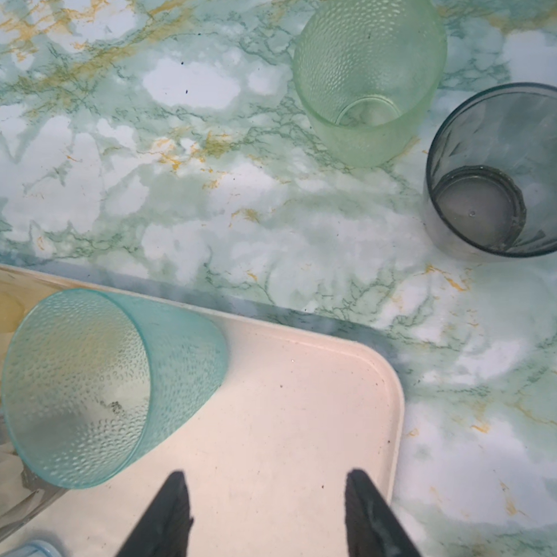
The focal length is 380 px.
Measured from the fingertips in the gripper frame, the pale green tumbler located at (369, 75) lies 0.07 meters right, 0.08 meters up and 0.22 meters forward.
The side offset from the fingertips to the grey tumbler located at (517, 171) works out to 0.15 meters right.
The approach-axis offset between the TCP and the grey tumbler located at (517, 171) is 0.17 meters.
